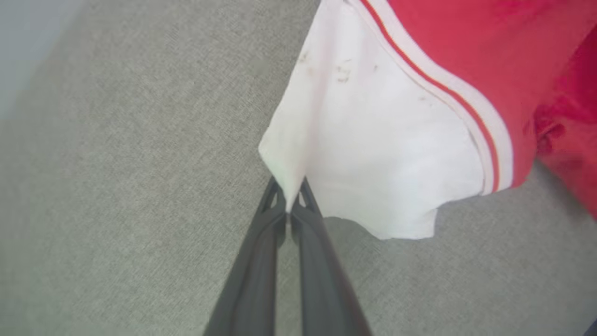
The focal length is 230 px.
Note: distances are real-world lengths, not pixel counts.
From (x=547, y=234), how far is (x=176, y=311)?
25.1 cm

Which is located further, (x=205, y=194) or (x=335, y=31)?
(x=205, y=194)

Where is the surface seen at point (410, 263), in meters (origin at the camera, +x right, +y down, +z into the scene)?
(0.070, 0.064, 0.141)

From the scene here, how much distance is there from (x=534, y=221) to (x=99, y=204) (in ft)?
0.989

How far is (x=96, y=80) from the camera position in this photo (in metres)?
0.179

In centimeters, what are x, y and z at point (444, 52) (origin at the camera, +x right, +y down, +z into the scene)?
(8.5, -6.4, 13.1)

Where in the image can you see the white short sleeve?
[373,139]

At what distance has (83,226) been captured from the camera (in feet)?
0.543

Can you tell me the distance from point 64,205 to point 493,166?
0.970 feet

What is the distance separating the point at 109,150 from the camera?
0.168 metres

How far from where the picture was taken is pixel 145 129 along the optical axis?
0.164 metres

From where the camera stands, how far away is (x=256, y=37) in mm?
159

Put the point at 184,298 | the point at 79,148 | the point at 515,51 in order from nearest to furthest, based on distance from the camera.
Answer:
1. the point at 515,51
2. the point at 184,298
3. the point at 79,148

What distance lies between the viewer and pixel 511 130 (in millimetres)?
118

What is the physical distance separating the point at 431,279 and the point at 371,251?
4.2 cm

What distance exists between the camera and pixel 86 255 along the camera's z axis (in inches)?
6.41

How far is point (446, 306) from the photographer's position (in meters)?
0.140

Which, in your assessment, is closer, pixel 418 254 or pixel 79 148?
pixel 418 254
